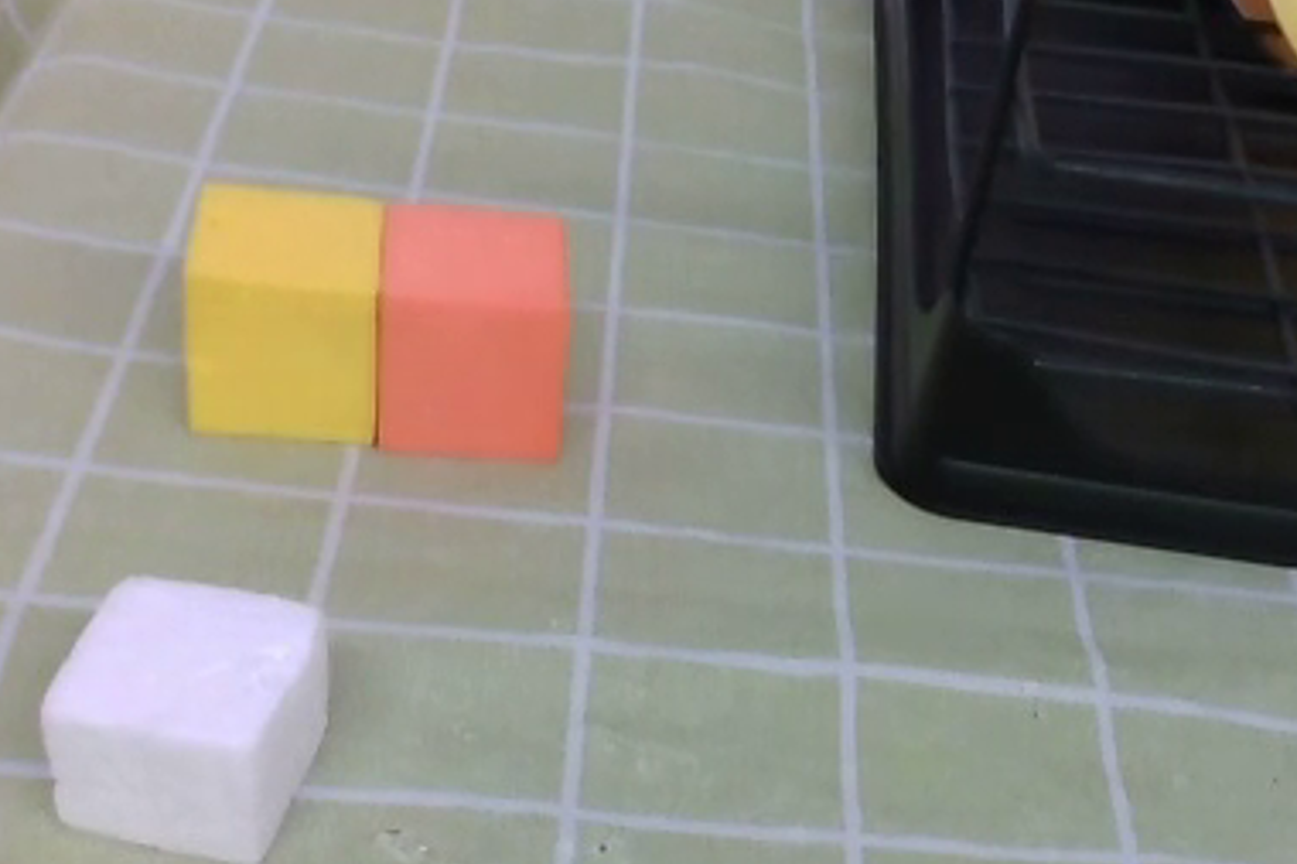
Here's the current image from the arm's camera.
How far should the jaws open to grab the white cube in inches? 1.7 inches
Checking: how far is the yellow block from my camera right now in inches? 15.7 inches
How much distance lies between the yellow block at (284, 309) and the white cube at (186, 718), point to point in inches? 4.5 inches
